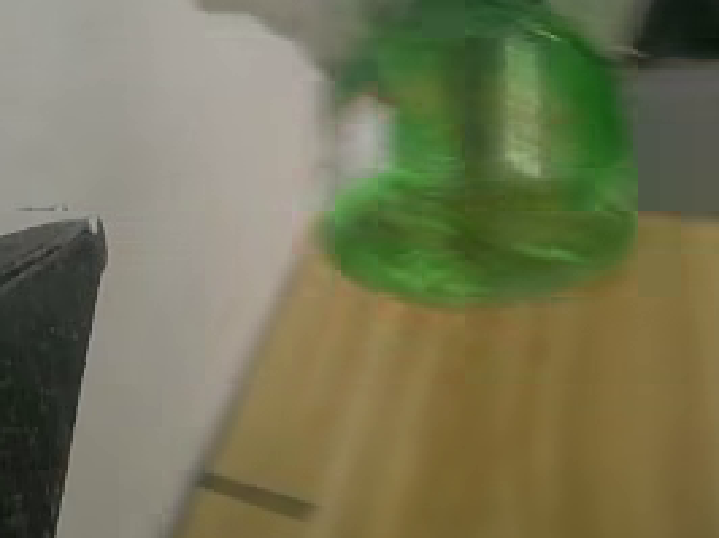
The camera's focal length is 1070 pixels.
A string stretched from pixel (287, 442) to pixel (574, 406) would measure 11.8 cm.
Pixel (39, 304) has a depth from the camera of 8.5 cm.
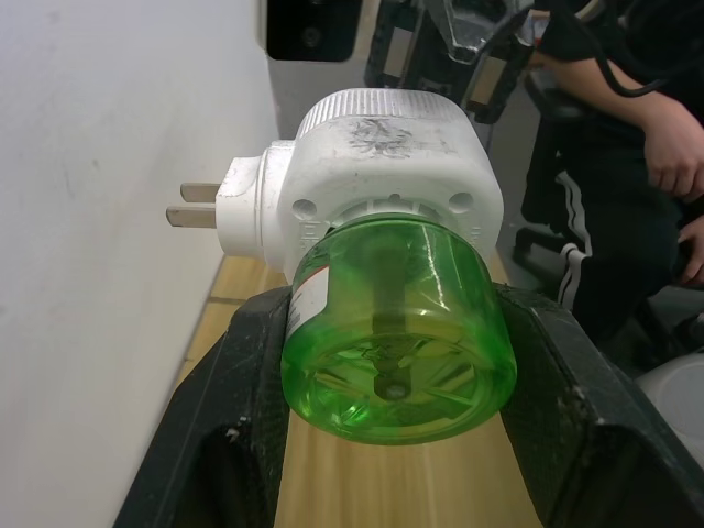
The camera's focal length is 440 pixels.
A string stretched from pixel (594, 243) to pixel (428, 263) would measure 92.2 cm.
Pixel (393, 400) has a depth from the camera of 8.0 cm.
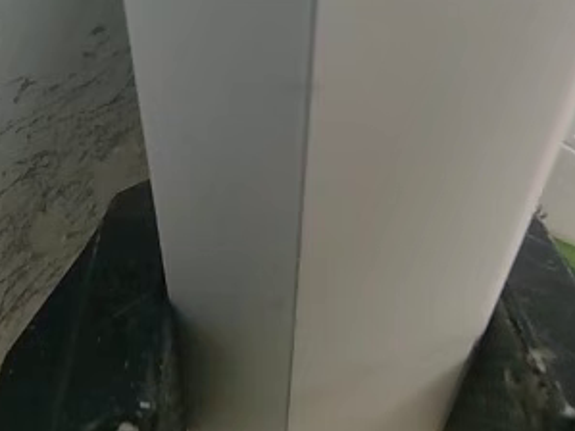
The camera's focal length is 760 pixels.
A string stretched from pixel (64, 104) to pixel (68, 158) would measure 0.9 cm.
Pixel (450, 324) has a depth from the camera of 6.5 cm.
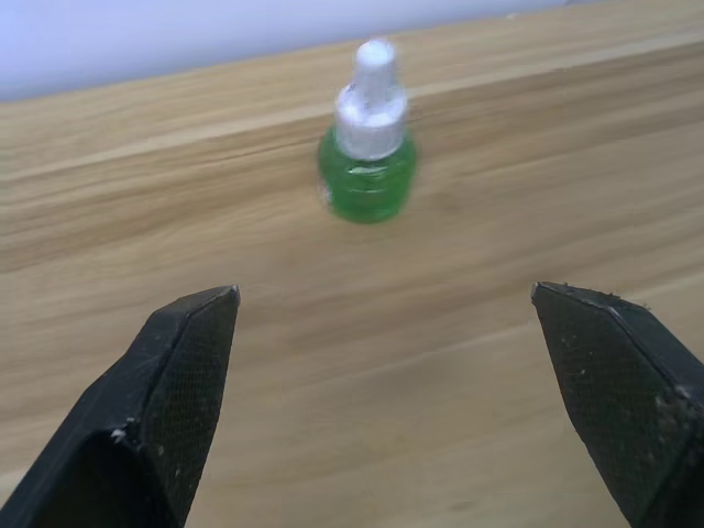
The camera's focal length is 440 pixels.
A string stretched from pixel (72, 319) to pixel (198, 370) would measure 14.8 cm.
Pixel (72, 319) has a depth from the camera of 18.7 cm.
